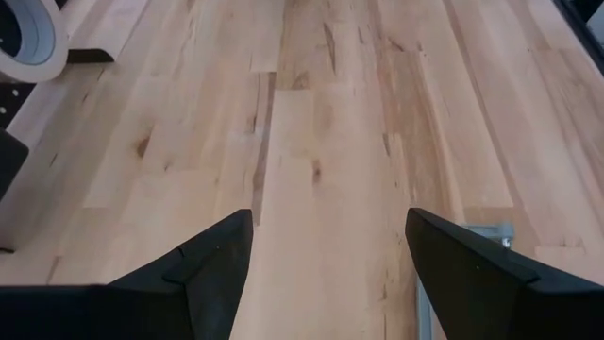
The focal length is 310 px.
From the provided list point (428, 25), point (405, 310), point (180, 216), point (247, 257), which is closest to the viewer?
point (247, 257)

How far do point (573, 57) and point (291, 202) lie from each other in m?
0.366

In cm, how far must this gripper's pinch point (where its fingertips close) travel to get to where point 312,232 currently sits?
15.5

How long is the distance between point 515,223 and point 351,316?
0.520ft

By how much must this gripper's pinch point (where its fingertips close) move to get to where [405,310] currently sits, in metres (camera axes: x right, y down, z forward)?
(0.065, 0.083, 0.116)

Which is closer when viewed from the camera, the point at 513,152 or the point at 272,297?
the point at 272,297

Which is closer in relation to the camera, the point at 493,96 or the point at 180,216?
the point at 180,216

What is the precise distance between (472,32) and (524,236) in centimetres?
26.8

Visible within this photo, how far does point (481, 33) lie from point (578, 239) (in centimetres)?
26.6

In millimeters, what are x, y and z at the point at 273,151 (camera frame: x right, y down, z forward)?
(-31, -21, 307)

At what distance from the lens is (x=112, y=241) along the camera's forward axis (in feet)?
0.882

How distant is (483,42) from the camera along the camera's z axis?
0.372 m

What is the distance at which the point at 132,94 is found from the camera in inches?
14.32

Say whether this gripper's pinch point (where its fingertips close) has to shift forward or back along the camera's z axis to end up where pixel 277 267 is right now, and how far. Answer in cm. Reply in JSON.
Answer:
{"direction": "forward", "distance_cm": 13.8}

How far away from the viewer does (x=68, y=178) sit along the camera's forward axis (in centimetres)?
30.7

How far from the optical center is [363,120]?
320 mm

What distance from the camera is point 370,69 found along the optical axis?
1.179 ft

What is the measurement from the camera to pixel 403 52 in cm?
37.1

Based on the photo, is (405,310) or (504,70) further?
(504,70)

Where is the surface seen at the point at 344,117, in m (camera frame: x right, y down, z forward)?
(0.043, -0.059, 0.324)

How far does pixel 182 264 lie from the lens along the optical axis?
6.6 centimetres

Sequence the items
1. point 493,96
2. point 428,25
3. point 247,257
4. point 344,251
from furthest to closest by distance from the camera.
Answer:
point 428,25 > point 493,96 > point 344,251 > point 247,257

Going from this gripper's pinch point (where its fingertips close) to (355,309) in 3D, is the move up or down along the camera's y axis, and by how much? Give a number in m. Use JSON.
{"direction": "down", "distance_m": 0.083}

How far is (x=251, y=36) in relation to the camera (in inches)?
16.00

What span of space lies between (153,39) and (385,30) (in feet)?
1.032

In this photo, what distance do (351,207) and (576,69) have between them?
12.13 inches

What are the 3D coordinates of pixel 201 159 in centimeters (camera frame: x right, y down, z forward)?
(-10.4, -1.4, 30.8)
